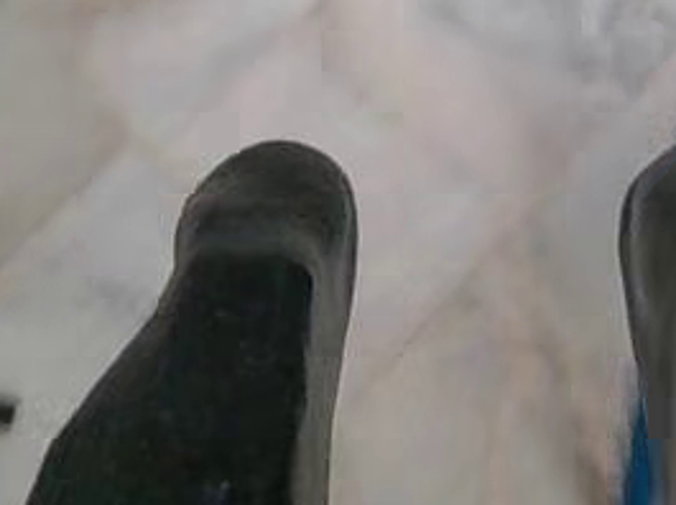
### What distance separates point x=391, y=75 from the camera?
Approximately 32.0 inches

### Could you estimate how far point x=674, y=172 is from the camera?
Approximately 3.7 inches

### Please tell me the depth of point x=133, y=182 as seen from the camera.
Approximately 34.2 inches

